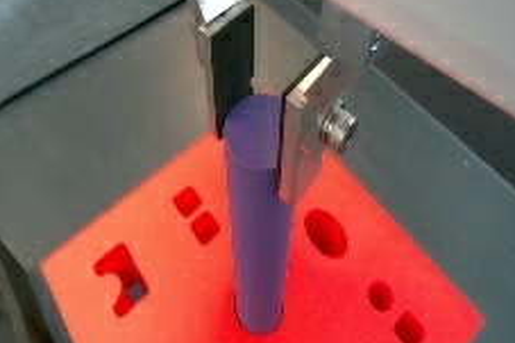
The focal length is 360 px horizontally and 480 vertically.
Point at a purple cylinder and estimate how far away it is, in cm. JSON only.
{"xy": [259, 219], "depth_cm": 15.8}
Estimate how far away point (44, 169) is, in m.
0.365
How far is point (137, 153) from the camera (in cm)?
37.4
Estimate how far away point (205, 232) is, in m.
0.290
